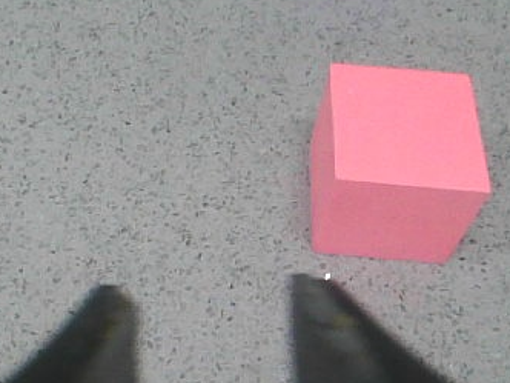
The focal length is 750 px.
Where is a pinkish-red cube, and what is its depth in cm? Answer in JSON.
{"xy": [400, 177], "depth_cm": 28.9}
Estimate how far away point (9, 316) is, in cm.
31.3
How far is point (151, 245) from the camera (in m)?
0.335
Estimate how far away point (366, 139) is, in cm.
29.9
